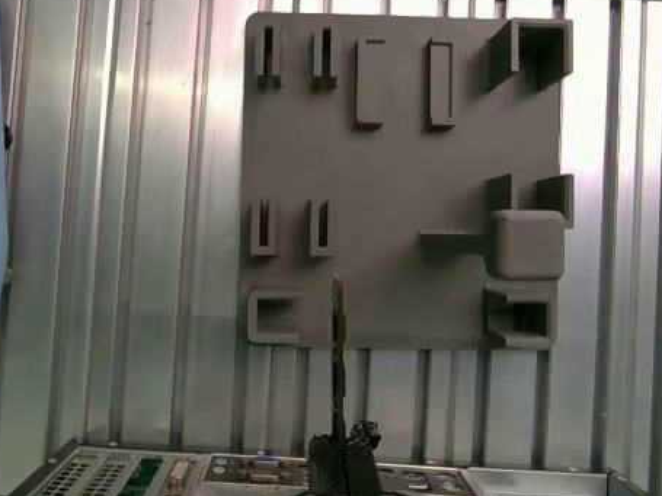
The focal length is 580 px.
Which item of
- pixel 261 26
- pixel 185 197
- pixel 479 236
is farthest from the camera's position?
pixel 185 197

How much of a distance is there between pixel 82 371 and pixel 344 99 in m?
0.245

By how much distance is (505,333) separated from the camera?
0.354 meters

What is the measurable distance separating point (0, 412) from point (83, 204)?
0.145 m

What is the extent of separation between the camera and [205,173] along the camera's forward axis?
37.2cm

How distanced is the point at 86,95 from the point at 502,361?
12.80 inches

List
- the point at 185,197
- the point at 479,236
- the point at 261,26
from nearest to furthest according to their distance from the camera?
the point at 479,236 < the point at 261,26 < the point at 185,197

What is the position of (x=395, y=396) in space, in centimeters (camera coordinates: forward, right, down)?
(38.3, 4.1, 9.6)

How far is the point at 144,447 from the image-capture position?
37.2 cm

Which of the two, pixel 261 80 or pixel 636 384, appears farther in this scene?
pixel 636 384

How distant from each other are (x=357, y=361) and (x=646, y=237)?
0.211 m

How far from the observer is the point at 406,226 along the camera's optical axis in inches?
14.80

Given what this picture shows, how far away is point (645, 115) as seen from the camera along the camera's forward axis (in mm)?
392

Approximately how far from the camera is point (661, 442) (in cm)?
39.6

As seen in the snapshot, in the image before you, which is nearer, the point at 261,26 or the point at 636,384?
the point at 261,26

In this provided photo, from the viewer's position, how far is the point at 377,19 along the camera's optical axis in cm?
37.2

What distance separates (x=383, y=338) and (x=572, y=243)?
0.141 m

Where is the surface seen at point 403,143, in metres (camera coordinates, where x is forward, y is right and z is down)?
(0.374, 0.047, -0.068)

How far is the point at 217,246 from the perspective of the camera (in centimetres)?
37.4

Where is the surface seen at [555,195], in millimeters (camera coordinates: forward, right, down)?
(356, 136, -32)

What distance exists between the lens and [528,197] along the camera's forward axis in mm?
379

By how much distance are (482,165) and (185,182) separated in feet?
0.637
